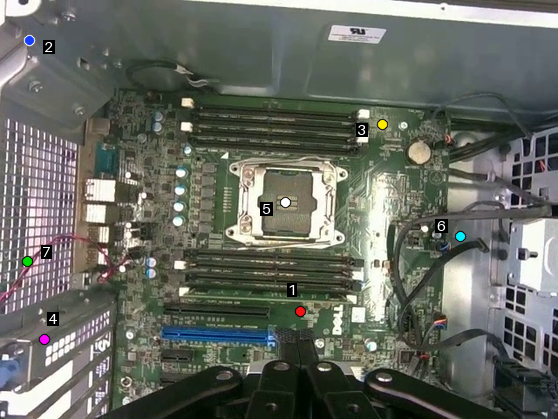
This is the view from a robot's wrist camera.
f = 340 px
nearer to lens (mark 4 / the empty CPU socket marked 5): Mark 4.
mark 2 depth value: 6.6 inches.
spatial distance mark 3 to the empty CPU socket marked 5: 4.4 inches.
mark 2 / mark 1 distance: 10.3 inches.
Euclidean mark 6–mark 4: 13.1 inches.
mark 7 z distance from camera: 8.3 inches.
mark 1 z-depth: 12.0 inches.
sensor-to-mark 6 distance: 12.4 inches.
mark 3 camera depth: 12.1 inches.
